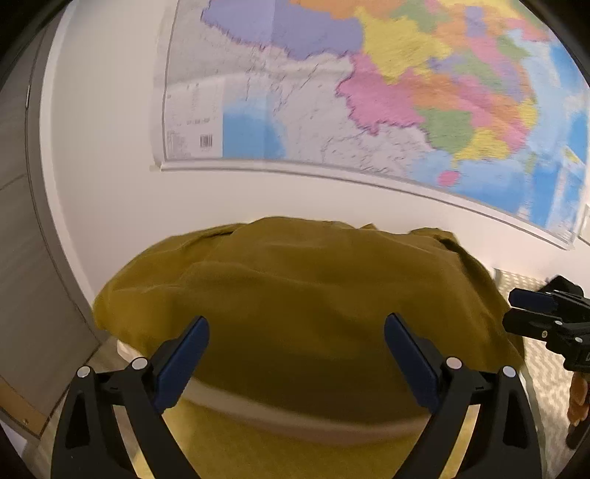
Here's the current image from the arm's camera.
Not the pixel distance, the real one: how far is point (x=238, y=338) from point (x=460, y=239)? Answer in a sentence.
In the real scene, point (x=238, y=338) and point (x=460, y=239) are separated by 37.1 cm, point to point.
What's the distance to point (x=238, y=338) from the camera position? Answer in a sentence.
The camera sees point (x=238, y=338) at a depth of 14.6 cm.
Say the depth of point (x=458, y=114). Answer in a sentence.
The depth of point (x=458, y=114) is 21.0 cm.
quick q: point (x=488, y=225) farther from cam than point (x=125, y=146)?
no
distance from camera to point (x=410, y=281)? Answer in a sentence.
From the lens, point (x=410, y=281) is about 16.2 cm away.
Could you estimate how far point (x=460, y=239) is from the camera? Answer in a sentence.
Judging by eye, point (x=460, y=239) is 31.3 cm from the camera.
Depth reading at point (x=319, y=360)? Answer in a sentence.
The distance from the camera to point (x=319, y=360) is 13.3 cm.
